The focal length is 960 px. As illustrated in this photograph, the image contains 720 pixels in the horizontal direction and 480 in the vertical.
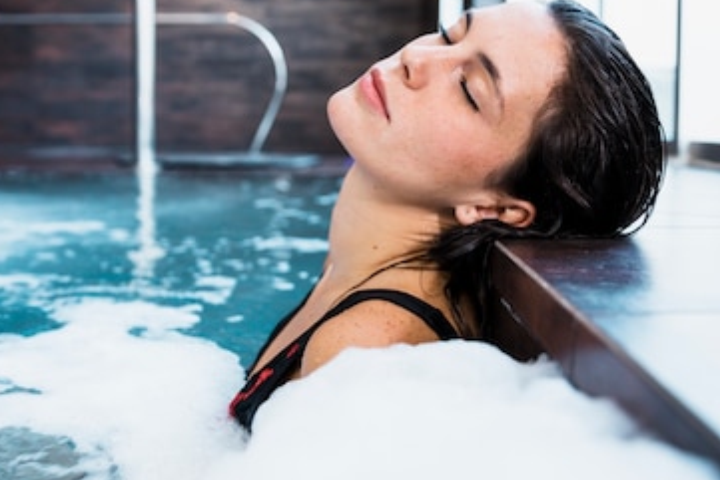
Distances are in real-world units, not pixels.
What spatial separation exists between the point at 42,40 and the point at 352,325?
25.1 ft

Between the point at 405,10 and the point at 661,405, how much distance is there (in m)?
7.76

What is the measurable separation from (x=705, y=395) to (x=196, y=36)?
7826mm

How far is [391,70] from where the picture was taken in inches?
49.4

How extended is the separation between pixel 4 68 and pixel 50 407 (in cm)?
736

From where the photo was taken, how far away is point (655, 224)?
155 cm

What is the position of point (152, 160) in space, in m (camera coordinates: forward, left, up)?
(5.57, 1.21, 0.47)

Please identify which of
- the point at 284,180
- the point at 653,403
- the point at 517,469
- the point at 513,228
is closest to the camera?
the point at 653,403

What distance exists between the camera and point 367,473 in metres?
0.86

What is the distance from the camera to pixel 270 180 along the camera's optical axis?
5.20m

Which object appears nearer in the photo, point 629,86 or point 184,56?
point 629,86

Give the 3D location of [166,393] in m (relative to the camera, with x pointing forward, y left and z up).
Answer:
(1.60, 0.32, -0.25)

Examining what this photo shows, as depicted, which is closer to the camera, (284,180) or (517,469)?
(517,469)

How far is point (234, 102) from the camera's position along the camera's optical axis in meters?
8.17

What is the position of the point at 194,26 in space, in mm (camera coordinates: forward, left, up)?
(8021, 1402, 1807)

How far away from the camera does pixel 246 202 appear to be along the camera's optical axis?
425 cm

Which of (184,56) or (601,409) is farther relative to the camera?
(184,56)

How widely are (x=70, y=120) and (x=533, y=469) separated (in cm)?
799

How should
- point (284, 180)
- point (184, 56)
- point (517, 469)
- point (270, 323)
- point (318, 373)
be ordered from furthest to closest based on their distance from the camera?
point (184, 56) → point (284, 180) → point (270, 323) → point (318, 373) → point (517, 469)

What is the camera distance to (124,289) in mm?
2482

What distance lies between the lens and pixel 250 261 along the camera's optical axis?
292cm

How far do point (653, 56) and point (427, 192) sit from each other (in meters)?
3.00

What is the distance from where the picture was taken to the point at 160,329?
6.86ft
